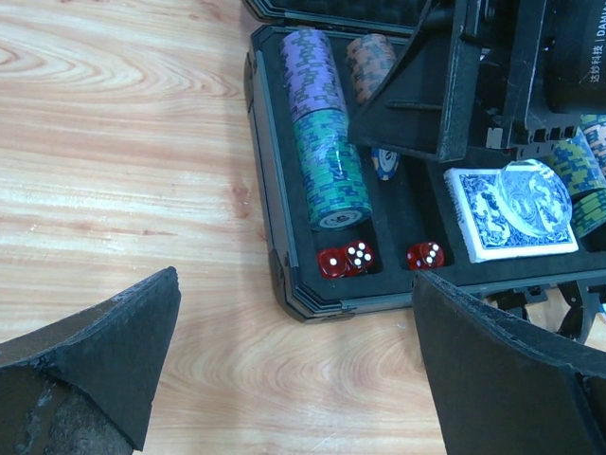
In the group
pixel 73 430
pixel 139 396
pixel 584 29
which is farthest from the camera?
pixel 584 29

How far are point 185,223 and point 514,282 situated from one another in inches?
8.70

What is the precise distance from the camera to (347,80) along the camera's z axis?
0.968 ft

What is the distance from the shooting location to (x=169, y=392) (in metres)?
0.23

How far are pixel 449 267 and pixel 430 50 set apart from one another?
0.13m

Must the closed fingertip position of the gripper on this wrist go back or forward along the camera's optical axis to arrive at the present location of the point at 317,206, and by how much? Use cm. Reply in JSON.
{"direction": "forward", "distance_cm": 9.0}

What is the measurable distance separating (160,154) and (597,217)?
31.9cm

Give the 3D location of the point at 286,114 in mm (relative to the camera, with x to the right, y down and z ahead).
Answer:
(-11, -74, 268)

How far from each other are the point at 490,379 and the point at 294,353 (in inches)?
7.20

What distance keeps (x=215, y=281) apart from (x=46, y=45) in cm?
21.5

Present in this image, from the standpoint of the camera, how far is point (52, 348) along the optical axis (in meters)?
0.08

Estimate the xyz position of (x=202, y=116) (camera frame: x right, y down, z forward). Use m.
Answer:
(-0.077, -0.085, 0.311)

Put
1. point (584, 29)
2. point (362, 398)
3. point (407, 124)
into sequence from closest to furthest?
point (584, 29)
point (407, 124)
point (362, 398)

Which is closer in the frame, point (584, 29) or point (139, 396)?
point (139, 396)

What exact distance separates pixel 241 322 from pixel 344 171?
0.376 ft

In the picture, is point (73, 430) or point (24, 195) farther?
point (24, 195)

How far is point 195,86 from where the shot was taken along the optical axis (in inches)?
12.57

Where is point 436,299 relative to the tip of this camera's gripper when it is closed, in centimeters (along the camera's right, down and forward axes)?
(4.4, 0.3, -2.4)

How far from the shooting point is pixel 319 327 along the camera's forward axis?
273 mm

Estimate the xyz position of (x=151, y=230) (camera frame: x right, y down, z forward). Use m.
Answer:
(-0.099, 0.002, 0.266)

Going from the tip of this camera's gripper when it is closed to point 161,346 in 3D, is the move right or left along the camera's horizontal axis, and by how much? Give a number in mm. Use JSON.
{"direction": "left", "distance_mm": 42}

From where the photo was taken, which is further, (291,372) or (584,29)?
(291,372)

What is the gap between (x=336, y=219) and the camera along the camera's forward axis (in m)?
0.25

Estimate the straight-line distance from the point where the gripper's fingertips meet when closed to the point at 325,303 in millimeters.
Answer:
82

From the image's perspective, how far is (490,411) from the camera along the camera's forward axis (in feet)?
0.30

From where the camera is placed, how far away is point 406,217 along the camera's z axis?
28.9 cm

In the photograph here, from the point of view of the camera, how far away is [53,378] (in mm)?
70
